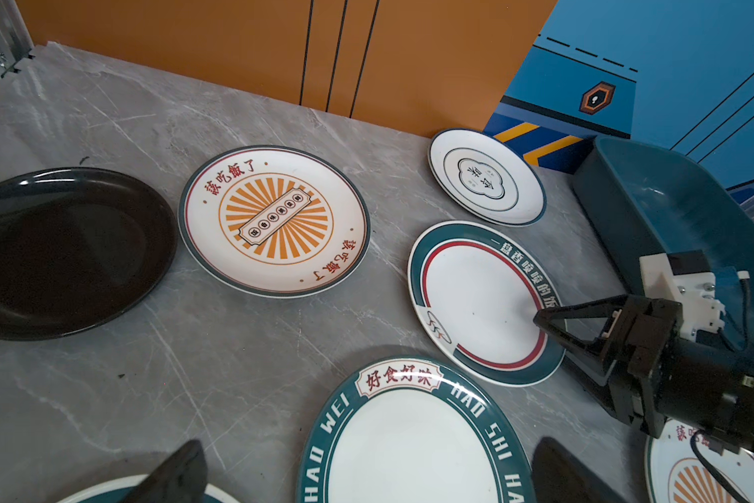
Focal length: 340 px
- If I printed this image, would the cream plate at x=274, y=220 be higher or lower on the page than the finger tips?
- higher
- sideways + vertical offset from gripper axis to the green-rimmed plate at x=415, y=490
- 31mm right / 160mm down
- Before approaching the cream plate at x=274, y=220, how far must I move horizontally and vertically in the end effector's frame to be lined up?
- 98mm left / 26mm down
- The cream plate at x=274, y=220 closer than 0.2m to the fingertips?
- no
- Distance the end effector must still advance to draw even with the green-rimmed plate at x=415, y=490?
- about 89mm
